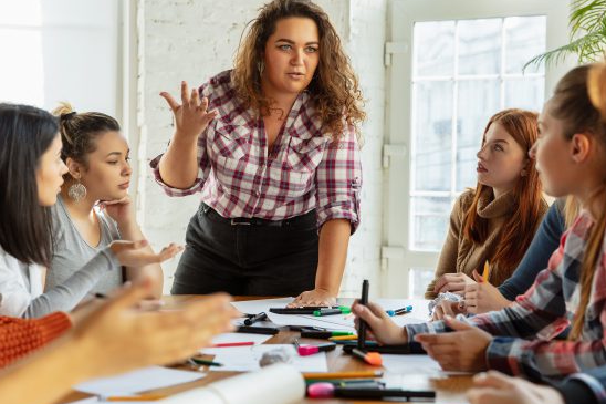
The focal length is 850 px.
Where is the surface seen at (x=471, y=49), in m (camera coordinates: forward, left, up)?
(4.35, -0.86, 0.78)

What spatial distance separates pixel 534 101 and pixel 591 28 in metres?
0.90

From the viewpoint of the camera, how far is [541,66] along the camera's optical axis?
13.7ft

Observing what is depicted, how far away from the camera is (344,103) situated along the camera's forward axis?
2.56 meters

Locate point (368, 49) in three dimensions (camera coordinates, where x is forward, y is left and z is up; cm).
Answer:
(425, -33, 76)

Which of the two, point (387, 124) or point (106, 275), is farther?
point (387, 124)

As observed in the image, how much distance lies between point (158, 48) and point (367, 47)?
1.03m

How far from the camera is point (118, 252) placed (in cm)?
195

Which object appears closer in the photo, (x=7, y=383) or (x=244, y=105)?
(x=7, y=383)

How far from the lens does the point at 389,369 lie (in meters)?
1.52

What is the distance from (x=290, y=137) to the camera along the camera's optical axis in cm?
256

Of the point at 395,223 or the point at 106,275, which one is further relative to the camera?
the point at 395,223

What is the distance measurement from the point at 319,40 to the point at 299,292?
0.77m

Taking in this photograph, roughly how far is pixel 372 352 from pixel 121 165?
121 cm

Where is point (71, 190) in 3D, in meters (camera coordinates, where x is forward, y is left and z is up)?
(2.45, 0.67, 0.03)

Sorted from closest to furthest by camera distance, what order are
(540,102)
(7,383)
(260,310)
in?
(7,383) → (260,310) → (540,102)

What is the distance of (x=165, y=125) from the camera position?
4.15 metres

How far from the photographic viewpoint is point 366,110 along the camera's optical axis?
430cm

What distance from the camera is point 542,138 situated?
148cm

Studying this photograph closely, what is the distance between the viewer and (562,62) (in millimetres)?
4027

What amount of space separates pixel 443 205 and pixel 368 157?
1.65ft

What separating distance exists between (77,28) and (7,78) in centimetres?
45

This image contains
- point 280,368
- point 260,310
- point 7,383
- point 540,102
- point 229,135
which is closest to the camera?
point 7,383
